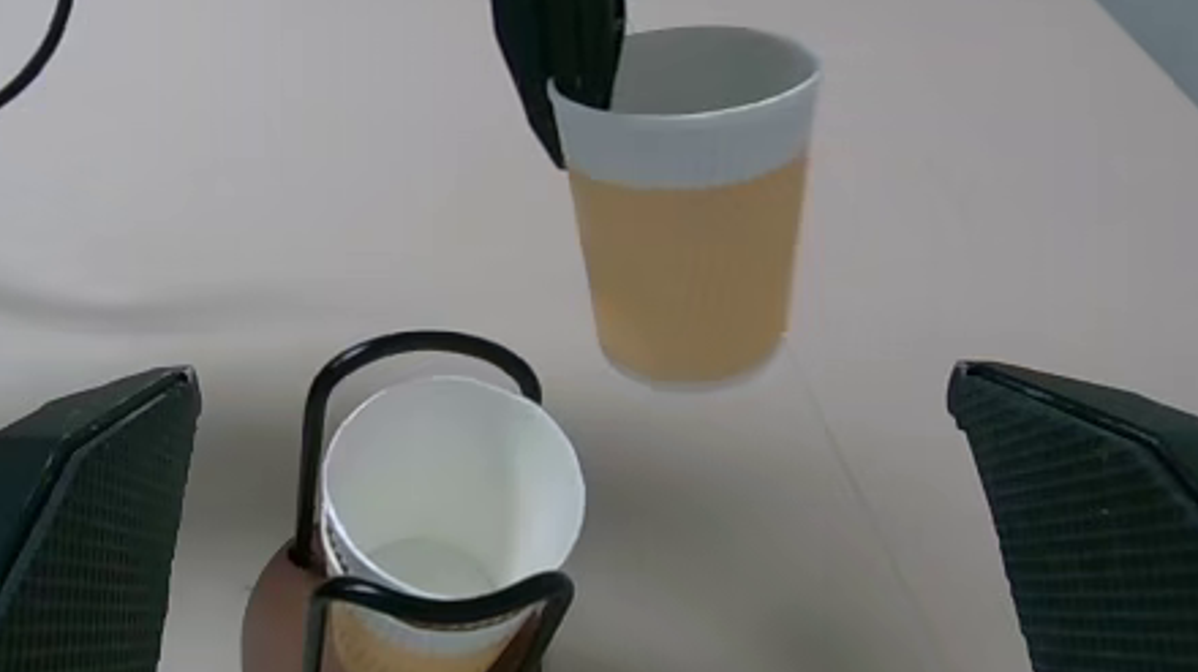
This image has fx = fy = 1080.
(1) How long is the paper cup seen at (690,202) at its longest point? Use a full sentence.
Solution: In real life, the paper cup seen at (690,202) is about 0.102 metres long.
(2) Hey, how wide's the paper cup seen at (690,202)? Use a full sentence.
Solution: The estimated width of the paper cup seen at (690,202) is 0.062 metres.
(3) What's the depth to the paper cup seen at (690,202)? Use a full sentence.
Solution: In camera coordinates, the paper cup seen at (690,202) has a depth of 0.273 metres.
